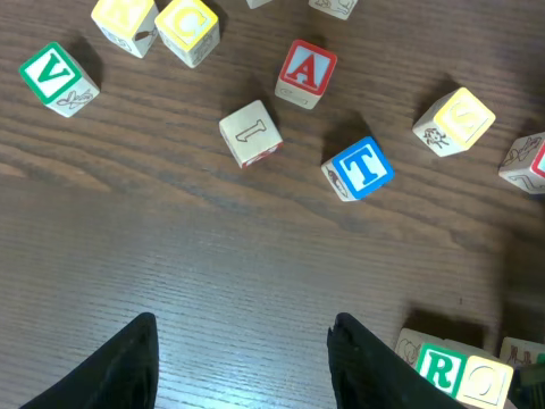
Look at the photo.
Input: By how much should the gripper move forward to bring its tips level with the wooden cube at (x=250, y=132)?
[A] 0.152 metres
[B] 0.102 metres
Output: A
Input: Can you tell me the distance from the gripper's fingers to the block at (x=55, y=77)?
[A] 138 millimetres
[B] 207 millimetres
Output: B
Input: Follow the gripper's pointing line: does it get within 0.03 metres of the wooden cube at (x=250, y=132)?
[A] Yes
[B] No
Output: A
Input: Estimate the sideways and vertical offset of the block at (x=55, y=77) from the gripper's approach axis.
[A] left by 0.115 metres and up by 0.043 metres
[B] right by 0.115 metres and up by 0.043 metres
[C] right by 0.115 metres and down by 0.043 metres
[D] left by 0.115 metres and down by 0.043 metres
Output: A
